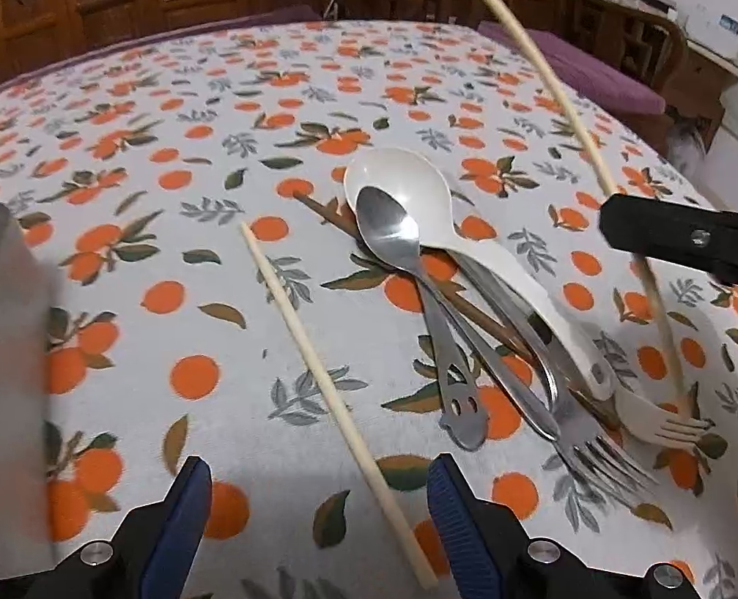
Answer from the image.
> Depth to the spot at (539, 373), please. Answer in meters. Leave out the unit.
0.188
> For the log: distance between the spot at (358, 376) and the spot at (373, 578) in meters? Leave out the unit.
0.079
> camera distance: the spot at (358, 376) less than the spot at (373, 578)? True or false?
false
